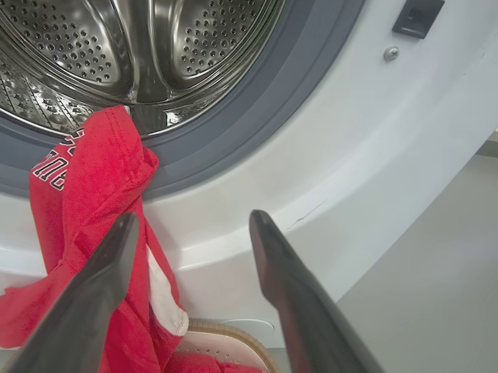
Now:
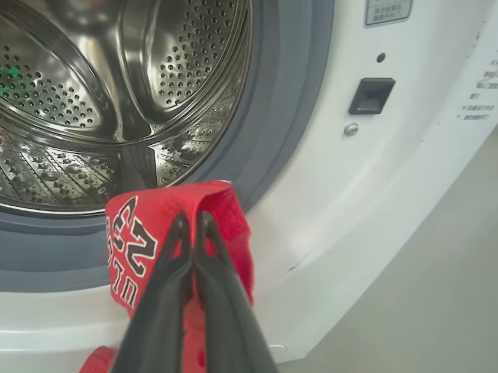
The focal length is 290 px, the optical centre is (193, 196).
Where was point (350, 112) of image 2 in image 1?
[394, 30]
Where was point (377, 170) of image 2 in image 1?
[410, 110]
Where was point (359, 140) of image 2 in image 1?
[398, 68]
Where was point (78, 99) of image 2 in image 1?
[99, 50]
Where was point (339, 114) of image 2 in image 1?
[381, 32]
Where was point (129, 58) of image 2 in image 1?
[157, 14]
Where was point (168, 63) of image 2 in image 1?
[195, 28]
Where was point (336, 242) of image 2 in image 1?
[353, 192]
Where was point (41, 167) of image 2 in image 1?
[50, 110]
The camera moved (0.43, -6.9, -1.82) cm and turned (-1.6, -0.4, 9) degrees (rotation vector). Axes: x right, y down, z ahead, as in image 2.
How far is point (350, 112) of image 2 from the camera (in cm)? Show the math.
Match in image 1: (394, 30)
Lens distortion: too large to triangulate
Estimated depth ≈ 18.1 cm
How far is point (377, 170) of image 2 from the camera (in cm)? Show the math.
Match in image 1: (410, 110)
Lens distortion: too large to triangulate
Estimated depth ≈ 21.2 cm
